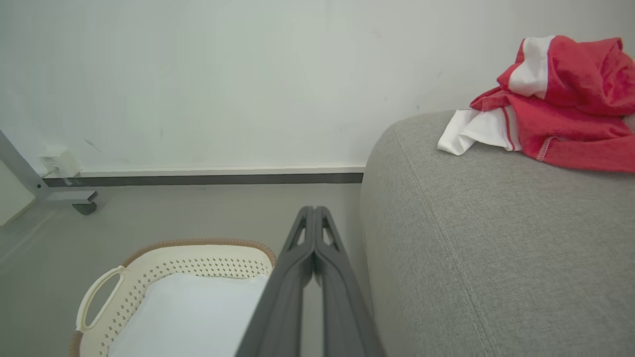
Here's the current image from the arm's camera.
closer one? the point at (x=262, y=260) / the point at (x=211, y=46)
Answer in a sentence.

The point at (x=262, y=260) sits closer.

Can you tell how far the point at (x=398, y=235) is from the camera? Tell me briefly.

About 293 millimetres from the camera.

Depth-wise, which is further back, the basket at (x=199, y=245) or the seat at (x=486, y=238)? Answer in a sentence.

The more distant is the basket.

Ranking the point at (x=408, y=165) and the point at (x=462, y=189) by distance from the camera, which comes out farther? Tell me briefly.

Probably the point at (x=408, y=165).

If you measured straight from the point at (x=211, y=46) to the seat at (x=486, y=238) with a ruler, what would you get? Tell me briefly.

Estimated: 672 millimetres.

Is the distance from the camera to the point at (x=303, y=36) smaller than the distance from the camera to the point at (x=157, y=159)? (yes/no)

Yes

